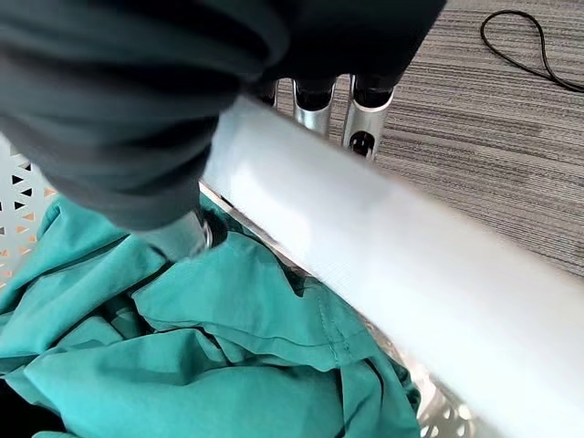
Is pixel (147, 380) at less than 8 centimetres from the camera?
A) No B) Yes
A

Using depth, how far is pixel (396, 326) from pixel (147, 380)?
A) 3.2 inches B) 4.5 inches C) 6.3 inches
B

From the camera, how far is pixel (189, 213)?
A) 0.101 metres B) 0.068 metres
B

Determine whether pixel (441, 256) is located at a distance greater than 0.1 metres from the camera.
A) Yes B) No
B

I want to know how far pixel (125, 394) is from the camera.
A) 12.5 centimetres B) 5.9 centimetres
A

